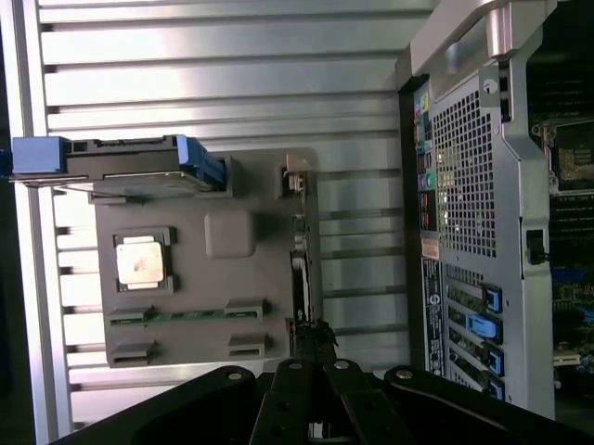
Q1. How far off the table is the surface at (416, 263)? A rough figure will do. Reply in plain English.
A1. Its height is 15 mm.

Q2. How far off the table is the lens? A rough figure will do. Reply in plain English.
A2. It's 368 mm up.

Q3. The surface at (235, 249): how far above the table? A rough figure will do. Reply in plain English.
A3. Its height is 147 mm.

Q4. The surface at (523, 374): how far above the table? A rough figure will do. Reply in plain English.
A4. Its height is 164 mm.

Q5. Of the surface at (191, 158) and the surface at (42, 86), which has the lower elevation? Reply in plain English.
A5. It's the surface at (42, 86).

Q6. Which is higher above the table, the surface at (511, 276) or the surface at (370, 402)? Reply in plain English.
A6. It's the surface at (370, 402).

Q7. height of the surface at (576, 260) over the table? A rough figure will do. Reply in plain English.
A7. Its height is 17 mm.

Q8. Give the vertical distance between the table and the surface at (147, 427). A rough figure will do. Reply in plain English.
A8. Its height is 290 mm.

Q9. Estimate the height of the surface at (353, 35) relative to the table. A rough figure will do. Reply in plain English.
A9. Its height is 0 mm.

